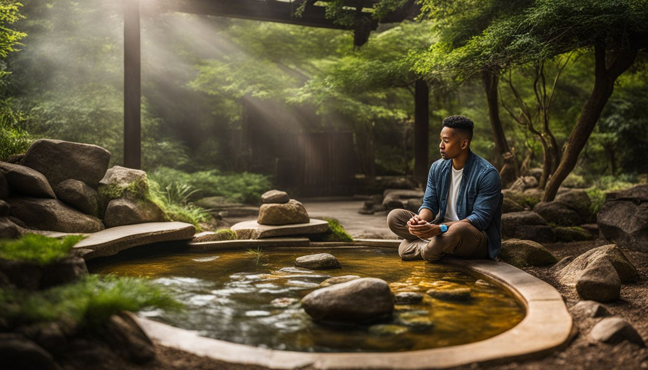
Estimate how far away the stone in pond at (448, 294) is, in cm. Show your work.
Opposite edges: (426, 293), (471, 293)
True size ≈ 36.5 cm
Size in the image = 471 − 426 = 45 px
Focal length ≈ 490 px
Distance = focal length × true size ÷ size in the image = 490 × 36.5 ÷ 45 = 397.4 cm
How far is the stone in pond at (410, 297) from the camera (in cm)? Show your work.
Opposite edges: (393, 297), (423, 297)
True size ≈ 23.7 cm
Size in the image = 423 − 393 = 30 px
Distance = focal length × true size ÷ size in the image = 490 × 23.7 ÷ 30 = 387.1 cm
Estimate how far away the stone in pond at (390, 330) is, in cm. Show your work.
Opposite edges: (368, 329), (408, 329)
True size ≈ 26.2 cm
Size in the image = 408 − 368 = 40 px
Distance = focal length × true size ÷ size in the image = 490 × 26.2 ÷ 40 = 320.9 cm
